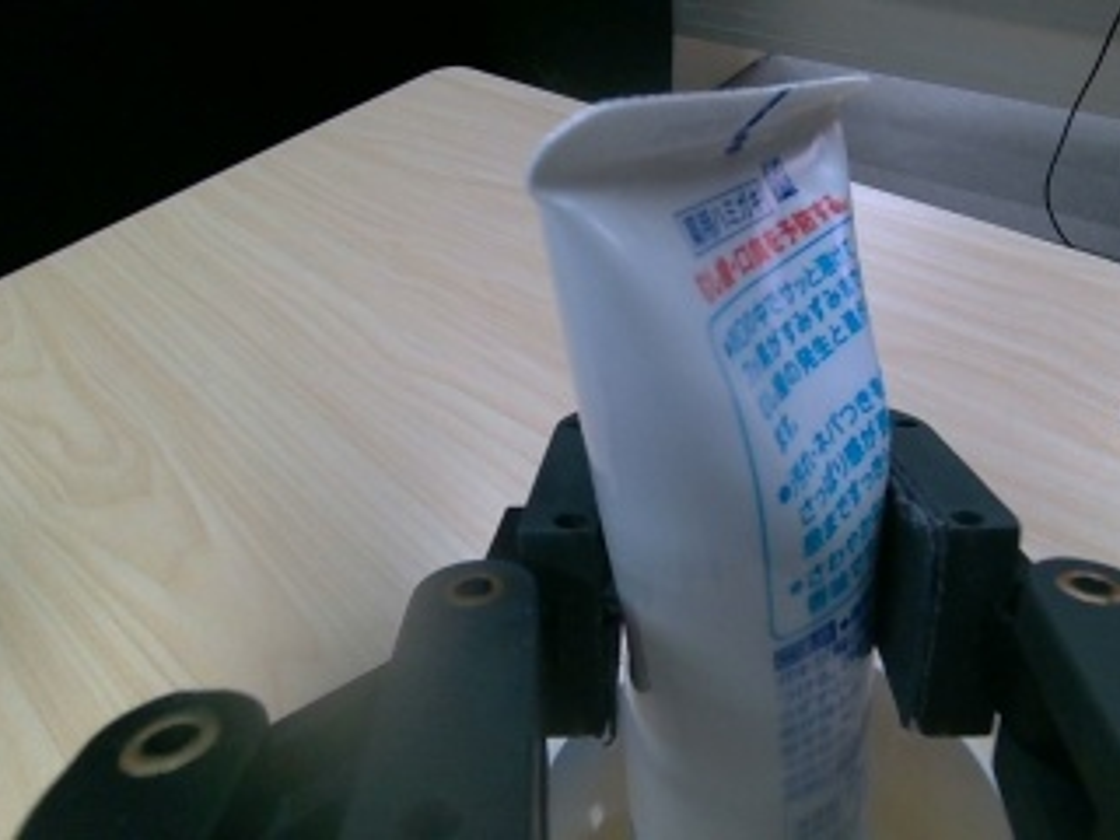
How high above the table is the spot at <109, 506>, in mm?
~0 mm.
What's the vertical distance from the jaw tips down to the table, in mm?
~135 mm.
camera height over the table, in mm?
~222 mm.
